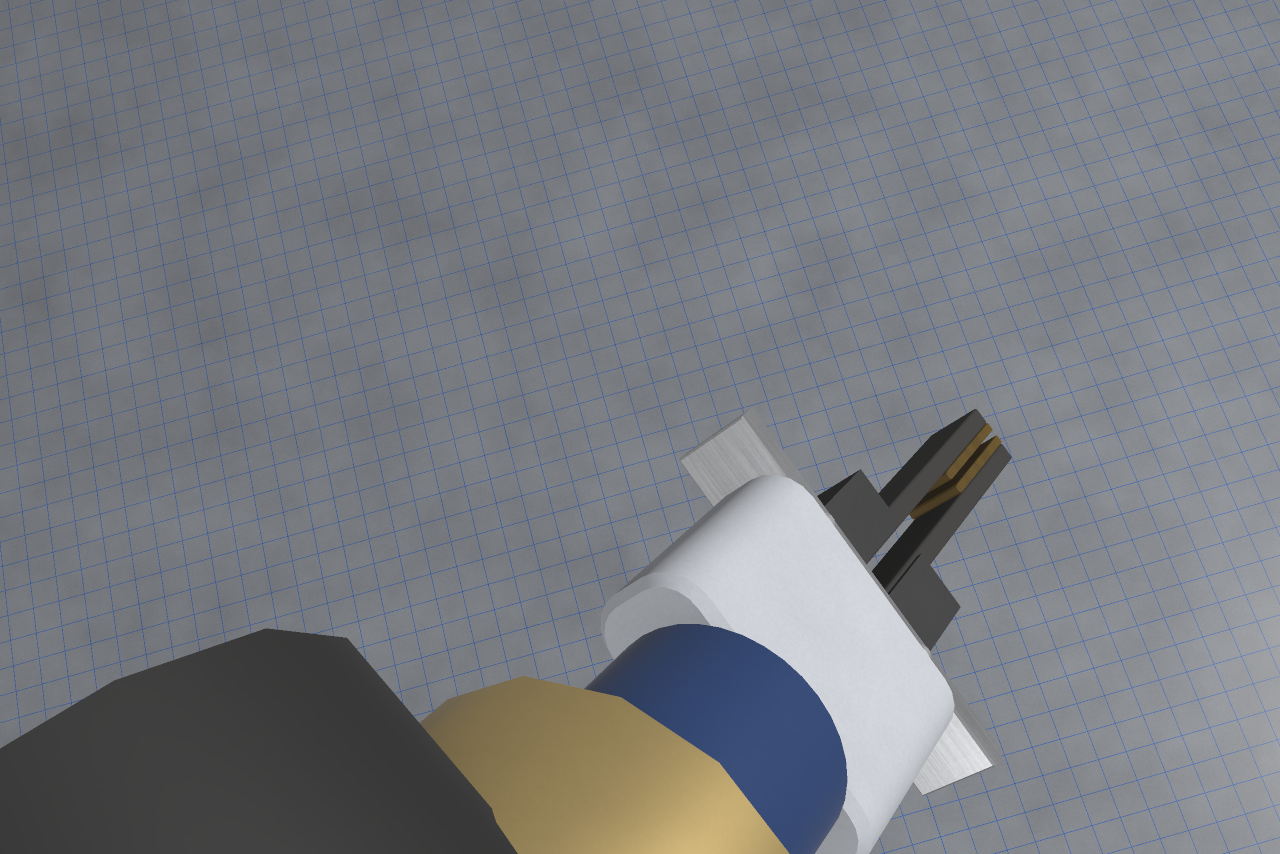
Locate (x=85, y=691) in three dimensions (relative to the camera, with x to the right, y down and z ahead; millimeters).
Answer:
(-288, 138, 755)

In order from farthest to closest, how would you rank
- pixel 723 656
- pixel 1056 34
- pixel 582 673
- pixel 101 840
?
1. pixel 1056 34
2. pixel 582 673
3. pixel 723 656
4. pixel 101 840

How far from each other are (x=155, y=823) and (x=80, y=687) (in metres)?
0.658

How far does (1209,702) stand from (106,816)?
2.144 feet

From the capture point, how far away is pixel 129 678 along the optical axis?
0.528ft

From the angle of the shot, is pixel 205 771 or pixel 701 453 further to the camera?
pixel 701 453

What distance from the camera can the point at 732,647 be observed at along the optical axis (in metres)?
0.251

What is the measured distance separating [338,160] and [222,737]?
73.2 cm

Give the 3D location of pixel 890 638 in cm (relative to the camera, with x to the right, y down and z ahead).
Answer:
(5.1, 4.3, 29.4)

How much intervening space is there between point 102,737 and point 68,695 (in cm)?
65.5

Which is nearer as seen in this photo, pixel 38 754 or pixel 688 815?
pixel 38 754

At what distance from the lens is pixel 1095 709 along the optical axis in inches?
27.92

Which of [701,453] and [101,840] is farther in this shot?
[701,453]

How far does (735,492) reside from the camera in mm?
302

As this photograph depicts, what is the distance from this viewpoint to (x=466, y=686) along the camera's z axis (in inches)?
29.11

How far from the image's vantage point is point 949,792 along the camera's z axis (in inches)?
27.60

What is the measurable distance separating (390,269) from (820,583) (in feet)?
1.910

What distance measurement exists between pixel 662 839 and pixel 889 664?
0.107 metres

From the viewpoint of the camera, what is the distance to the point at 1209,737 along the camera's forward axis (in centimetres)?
70.0

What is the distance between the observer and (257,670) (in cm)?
17.2

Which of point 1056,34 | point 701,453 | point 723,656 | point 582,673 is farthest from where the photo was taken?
point 1056,34

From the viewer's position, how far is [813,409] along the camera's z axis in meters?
0.776

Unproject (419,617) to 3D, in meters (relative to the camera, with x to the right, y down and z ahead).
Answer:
(-0.115, 0.099, 0.754)
